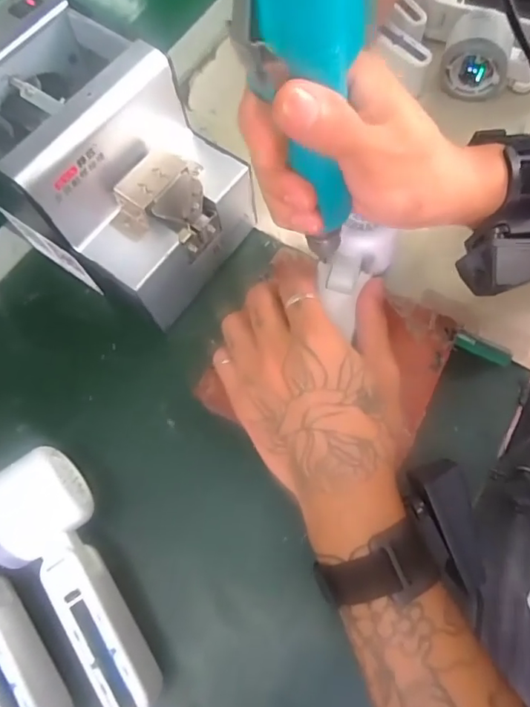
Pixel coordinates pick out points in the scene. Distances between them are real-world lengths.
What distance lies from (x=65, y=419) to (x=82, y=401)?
1.7 centimetres

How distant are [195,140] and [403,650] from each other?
0.341m

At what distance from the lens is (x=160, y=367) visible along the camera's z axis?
1.264ft

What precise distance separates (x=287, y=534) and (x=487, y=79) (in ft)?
1.397

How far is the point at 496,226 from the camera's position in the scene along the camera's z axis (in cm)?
28.6

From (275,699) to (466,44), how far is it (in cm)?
50.8

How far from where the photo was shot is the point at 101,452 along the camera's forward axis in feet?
1.246

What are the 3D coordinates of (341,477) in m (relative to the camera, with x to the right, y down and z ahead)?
(0.043, 0.066, 0.275)

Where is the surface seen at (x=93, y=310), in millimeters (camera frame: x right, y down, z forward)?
(-135, -36, 412)

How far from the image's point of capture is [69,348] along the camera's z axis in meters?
0.401

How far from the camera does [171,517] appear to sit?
363mm

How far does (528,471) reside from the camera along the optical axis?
0.454m

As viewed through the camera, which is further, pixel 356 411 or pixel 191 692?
pixel 191 692

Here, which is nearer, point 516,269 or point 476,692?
point 476,692

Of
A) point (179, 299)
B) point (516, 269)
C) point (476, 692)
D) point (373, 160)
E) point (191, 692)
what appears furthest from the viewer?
point (179, 299)

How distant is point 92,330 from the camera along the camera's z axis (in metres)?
0.407

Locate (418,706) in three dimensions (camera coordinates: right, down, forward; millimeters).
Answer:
(76, 171, 248)

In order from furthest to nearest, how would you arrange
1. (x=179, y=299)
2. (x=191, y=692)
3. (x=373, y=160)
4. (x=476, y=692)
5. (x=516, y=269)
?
(x=179, y=299) > (x=191, y=692) > (x=516, y=269) > (x=476, y=692) > (x=373, y=160)

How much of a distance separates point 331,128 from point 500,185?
126 millimetres

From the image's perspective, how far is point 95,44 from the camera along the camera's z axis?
337mm

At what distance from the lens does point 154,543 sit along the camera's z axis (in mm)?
356

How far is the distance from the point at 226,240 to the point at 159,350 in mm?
98

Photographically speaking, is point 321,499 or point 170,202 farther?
point 170,202
